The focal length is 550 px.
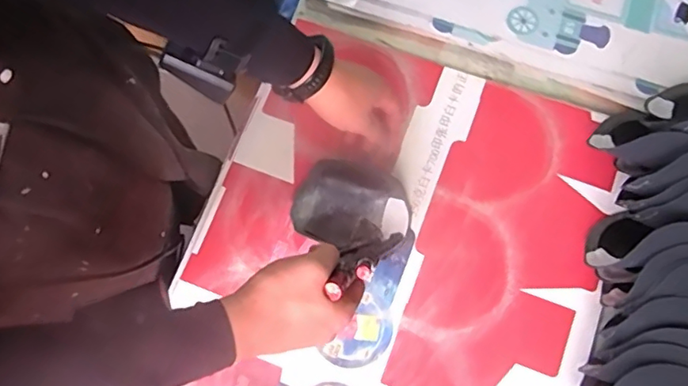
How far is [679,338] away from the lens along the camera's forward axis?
1.736 feet

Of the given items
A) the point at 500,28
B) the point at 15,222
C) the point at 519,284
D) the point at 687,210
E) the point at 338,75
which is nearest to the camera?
the point at 15,222

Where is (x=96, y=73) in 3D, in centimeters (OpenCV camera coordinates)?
(-21.0, -10.2, 46.5)

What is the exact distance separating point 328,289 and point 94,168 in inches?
7.97

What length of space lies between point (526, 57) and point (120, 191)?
20.29 inches

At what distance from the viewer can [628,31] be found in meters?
0.705

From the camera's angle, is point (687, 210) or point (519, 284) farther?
point (519, 284)

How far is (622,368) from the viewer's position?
550 millimetres

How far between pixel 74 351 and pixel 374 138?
1.127 feet

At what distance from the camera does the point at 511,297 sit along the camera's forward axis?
633 millimetres

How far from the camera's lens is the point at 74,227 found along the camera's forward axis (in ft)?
1.363

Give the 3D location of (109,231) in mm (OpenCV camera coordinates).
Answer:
(-191, 31, 445)

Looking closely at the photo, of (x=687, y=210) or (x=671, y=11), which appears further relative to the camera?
(x=671, y=11)

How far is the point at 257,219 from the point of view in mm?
653

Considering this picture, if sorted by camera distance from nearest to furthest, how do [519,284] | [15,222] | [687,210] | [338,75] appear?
1. [15,222]
2. [338,75]
3. [687,210]
4. [519,284]

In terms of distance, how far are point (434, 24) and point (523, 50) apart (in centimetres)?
11.8

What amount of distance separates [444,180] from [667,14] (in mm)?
369

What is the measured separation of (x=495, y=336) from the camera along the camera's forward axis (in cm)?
62.3

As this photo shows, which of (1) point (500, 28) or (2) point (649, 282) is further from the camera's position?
(1) point (500, 28)

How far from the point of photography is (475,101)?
687mm

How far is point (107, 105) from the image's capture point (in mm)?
462

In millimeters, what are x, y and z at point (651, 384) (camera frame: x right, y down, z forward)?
(303, 189, 541)

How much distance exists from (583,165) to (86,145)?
1.778 feet
